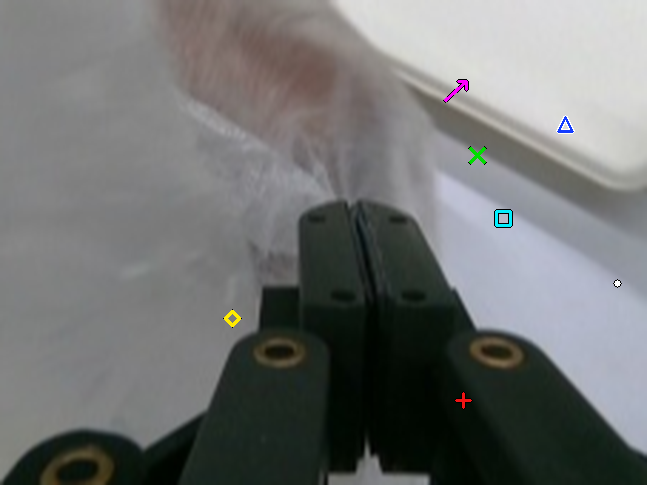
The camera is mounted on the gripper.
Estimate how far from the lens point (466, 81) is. Point (466, 81) sits about 9.8 in away.
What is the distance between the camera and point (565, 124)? Point (565, 124) sits about 9.3 in away.
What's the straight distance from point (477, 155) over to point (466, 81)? 1.6 in or so.
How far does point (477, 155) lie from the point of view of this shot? Depth: 8.9 in.
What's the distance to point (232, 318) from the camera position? Around 7.0 in.
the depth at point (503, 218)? 8.2 in.
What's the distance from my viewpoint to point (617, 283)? Depth: 7.6 in.
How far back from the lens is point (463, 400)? I'd say 2.7 in.
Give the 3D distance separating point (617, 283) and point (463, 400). Somewhere around 5.7 in.
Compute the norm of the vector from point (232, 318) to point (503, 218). They're about 3.8 in apart.
